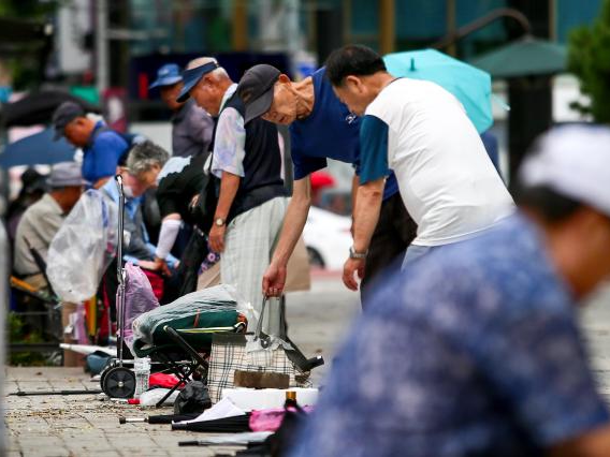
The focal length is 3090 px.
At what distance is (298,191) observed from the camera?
1612 centimetres

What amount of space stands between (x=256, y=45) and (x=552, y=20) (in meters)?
6.83

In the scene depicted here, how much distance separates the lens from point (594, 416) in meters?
5.49

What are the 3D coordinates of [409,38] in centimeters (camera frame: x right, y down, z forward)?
(244, -444, 7195)

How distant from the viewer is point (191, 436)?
1380 cm

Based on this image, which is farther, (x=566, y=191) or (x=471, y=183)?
(x=471, y=183)

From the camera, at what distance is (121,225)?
1709cm

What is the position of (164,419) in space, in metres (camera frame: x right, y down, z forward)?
(-0.67, 0.91, 14.69)

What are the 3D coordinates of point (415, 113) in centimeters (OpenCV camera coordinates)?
(48, -50, 1350)

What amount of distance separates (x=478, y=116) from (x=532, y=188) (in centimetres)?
1509

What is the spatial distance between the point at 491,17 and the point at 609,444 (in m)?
40.1

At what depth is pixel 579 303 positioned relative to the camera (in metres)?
5.62

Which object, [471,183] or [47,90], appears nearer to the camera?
[471,183]

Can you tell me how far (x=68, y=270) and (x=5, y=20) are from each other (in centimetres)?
634

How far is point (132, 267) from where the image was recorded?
17874 mm

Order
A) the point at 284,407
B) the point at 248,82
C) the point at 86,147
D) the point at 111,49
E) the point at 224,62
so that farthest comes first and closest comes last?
1. the point at 111,49
2. the point at 224,62
3. the point at 86,147
4. the point at 248,82
5. the point at 284,407

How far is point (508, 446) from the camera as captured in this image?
558 cm

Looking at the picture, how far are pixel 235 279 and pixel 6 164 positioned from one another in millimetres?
13799

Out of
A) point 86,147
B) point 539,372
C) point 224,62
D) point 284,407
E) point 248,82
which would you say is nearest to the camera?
point 539,372

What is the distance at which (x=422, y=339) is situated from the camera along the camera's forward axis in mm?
5568

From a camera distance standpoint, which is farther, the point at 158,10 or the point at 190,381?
the point at 158,10

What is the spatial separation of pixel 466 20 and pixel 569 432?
2590 inches

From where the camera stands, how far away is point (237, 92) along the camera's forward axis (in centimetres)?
1628
